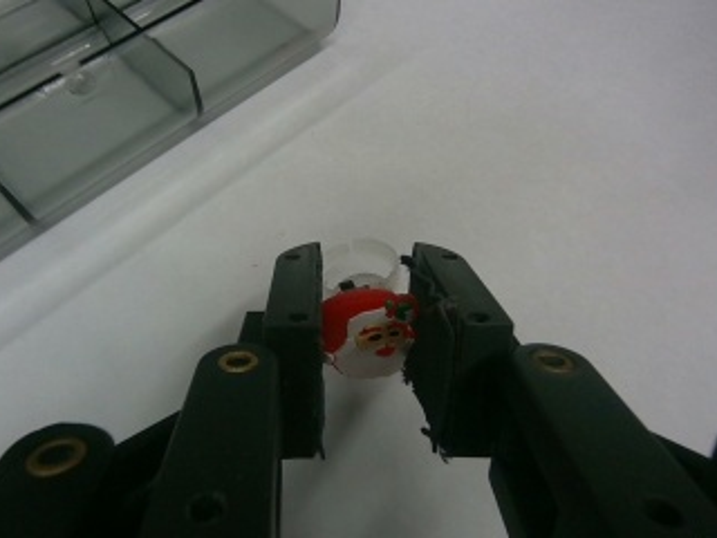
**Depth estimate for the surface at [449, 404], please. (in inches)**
about 3 in

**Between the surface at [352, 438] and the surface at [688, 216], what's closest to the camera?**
the surface at [352, 438]

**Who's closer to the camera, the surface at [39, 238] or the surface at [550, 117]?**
the surface at [39, 238]

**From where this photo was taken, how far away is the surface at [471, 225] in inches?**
about 6 in

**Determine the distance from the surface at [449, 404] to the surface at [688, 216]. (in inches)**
about 5 in

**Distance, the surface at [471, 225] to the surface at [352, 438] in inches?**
about 3 in

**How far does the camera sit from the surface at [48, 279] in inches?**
about 5 in

